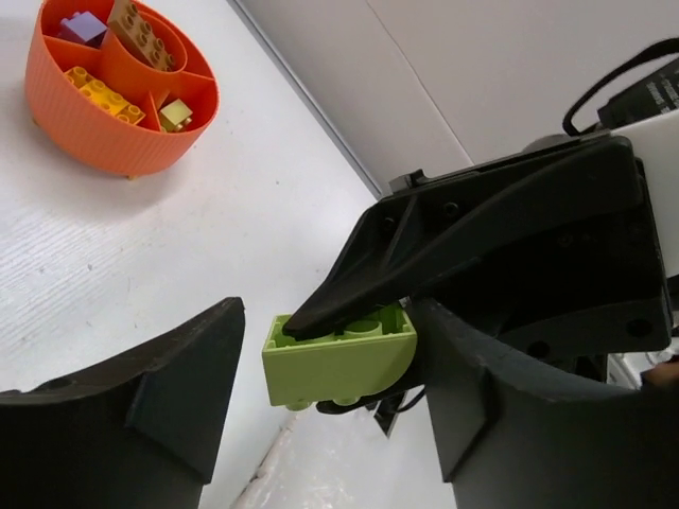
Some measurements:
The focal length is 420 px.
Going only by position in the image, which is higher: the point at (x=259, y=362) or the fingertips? the fingertips
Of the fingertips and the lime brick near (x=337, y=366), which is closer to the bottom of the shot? the lime brick near (x=337, y=366)
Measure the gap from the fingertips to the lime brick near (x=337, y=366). approximately 0.025 m
